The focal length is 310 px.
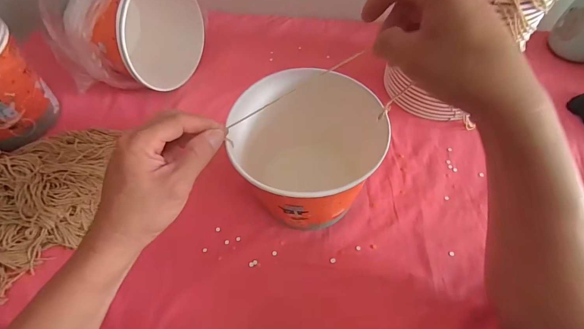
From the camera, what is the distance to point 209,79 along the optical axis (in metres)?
0.551

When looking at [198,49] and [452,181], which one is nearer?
[452,181]

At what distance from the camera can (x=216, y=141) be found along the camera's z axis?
29.9 cm

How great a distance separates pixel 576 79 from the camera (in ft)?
1.656

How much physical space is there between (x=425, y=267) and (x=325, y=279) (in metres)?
0.119

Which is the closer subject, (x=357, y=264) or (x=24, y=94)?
(x=357, y=264)

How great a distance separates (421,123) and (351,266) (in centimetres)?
24.9

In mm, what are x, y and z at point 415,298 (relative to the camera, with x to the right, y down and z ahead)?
(139, 151, 349)

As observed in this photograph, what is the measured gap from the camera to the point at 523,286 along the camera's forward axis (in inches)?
9.69

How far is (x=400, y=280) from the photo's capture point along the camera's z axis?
360 millimetres

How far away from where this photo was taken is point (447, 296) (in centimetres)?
35.4

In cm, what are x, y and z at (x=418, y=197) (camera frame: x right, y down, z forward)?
(17.0, 4.4, 41.5)

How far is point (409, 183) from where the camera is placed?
1.401 feet

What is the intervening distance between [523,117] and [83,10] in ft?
1.702

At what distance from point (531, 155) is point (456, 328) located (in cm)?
21.6

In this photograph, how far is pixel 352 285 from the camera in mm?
369

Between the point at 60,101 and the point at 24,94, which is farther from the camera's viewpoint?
the point at 60,101

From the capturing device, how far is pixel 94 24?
16.94 inches

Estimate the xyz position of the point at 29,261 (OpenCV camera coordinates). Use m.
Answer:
(-0.317, 0.117, 0.388)

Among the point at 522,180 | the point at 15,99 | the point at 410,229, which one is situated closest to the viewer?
the point at 522,180

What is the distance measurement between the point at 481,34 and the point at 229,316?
364 mm

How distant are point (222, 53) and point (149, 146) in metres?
0.358

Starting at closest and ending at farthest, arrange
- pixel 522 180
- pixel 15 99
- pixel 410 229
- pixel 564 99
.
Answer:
pixel 522 180 < pixel 410 229 < pixel 15 99 < pixel 564 99
